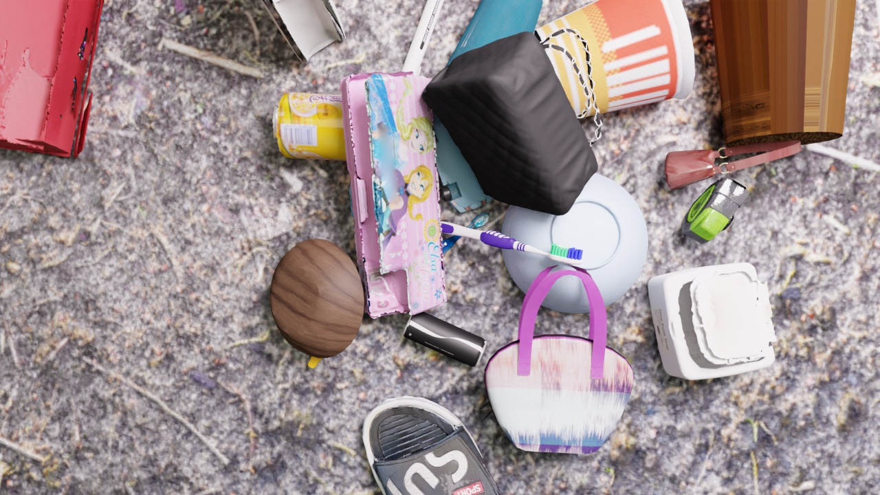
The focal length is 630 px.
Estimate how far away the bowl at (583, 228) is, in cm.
62.2
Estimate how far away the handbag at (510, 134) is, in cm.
57.9
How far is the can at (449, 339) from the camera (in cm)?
63.8
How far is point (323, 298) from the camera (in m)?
0.600
